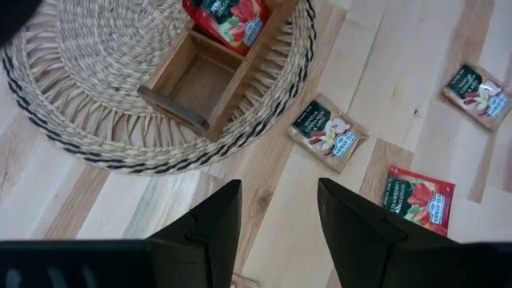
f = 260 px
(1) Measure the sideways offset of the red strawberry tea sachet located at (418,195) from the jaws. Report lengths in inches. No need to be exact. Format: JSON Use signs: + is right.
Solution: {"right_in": 7}
